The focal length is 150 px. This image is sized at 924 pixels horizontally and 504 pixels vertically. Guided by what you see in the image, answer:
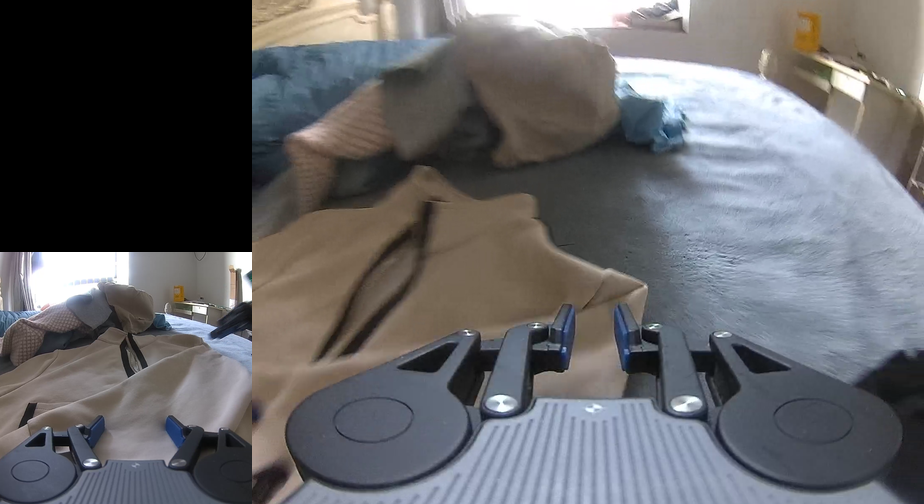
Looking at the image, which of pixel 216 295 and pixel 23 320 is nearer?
pixel 23 320

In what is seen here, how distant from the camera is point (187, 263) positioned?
182.8 centimetres

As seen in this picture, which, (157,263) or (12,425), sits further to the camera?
(157,263)

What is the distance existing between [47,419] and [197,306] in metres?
2.059

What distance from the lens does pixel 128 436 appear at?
14.2 centimetres

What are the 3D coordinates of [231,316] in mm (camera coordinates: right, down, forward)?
(189, -116, 207)

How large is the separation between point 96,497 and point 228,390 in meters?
0.220

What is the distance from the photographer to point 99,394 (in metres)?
0.192

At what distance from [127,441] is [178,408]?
73 millimetres

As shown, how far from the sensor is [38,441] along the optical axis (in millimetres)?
77

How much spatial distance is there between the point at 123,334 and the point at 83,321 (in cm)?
15.2

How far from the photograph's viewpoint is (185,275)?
191.9 cm

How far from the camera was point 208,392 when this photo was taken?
7.38 inches

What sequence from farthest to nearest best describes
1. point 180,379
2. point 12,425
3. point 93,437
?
point 180,379 → point 12,425 → point 93,437

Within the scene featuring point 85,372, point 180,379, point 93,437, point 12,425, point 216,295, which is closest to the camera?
point 93,437

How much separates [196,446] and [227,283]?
2368 mm

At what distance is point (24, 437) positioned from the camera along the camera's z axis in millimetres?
125

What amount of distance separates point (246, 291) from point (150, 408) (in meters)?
2.129

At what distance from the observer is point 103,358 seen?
30.7 cm

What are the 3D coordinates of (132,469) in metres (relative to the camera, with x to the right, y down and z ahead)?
(0.002, 0.040, 0.057)

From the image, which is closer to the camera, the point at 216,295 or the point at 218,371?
the point at 218,371

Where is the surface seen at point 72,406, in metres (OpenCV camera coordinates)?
(-0.063, 0.034, 0.166)

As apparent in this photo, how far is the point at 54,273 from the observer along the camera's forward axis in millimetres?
1852
